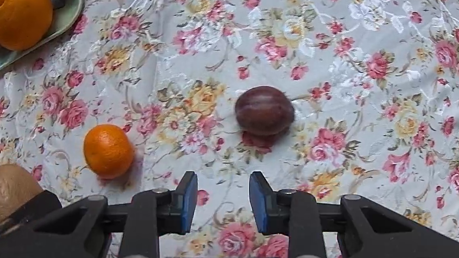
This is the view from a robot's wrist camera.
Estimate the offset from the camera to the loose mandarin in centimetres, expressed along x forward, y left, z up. (19.0, 8.0, -3.0)
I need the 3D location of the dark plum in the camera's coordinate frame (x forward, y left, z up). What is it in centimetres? (19.2, -2.6, -0.2)
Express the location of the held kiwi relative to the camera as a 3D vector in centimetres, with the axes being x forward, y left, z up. (13.4, 13.5, -5.5)
